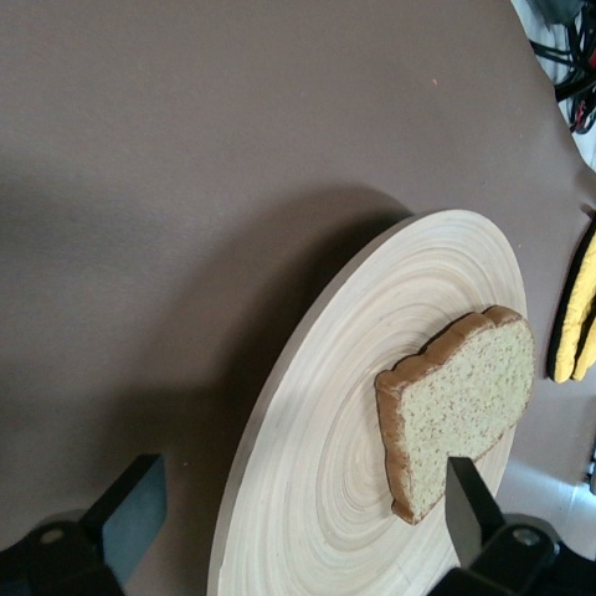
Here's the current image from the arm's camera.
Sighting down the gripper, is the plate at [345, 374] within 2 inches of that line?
Yes
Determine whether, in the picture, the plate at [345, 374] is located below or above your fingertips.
In the picture, the plate at [345, 374] is above the fingertips.
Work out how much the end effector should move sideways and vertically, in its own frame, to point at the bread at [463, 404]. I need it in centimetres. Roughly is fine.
You'd move 10 centimetres right and 2 centimetres down.
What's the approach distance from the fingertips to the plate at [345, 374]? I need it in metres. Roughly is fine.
0.09 metres forward.
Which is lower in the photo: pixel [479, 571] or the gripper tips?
In the photo, pixel [479, 571] appears lower than the gripper tips.
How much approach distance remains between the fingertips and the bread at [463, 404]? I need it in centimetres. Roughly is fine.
It's 16 centimetres.
